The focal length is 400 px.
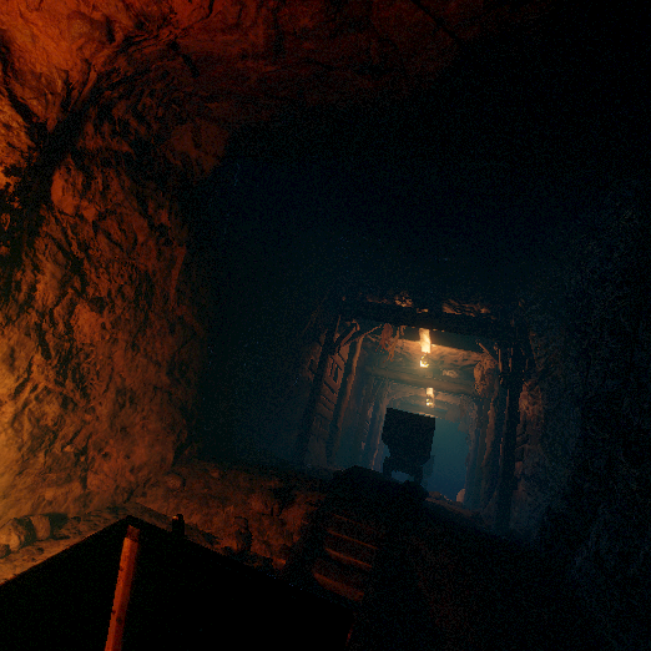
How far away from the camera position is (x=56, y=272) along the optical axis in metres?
3.55

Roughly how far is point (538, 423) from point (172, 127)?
8.11m

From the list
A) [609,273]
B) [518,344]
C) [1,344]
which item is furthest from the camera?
[518,344]

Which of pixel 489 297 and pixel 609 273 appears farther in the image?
pixel 489 297

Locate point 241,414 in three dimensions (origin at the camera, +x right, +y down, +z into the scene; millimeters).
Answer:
(-1631, 1697, 7720)

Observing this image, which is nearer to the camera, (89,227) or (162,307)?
(89,227)

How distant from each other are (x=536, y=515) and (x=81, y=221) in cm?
934

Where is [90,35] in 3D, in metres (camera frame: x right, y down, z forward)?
(-1.57, -1.93, 2.48)

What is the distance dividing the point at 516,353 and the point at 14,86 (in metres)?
8.96

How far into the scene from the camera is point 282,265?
7551 mm

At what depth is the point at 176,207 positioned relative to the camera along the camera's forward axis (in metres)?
4.51

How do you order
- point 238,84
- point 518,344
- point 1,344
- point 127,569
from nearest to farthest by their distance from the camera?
point 127,569
point 1,344
point 238,84
point 518,344

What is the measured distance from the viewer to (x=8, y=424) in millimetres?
3587

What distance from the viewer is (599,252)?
542cm

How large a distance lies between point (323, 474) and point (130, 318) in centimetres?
559

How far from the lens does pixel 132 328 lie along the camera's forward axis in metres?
4.46

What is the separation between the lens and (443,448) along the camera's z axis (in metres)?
31.0

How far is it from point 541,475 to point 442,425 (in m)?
23.7

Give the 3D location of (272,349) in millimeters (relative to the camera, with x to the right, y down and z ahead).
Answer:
(-1135, 499, 8443)

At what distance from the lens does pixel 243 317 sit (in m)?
6.56

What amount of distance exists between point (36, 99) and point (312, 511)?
4.40 meters

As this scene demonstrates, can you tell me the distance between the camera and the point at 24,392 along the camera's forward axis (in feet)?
11.9

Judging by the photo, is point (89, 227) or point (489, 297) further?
point (489, 297)
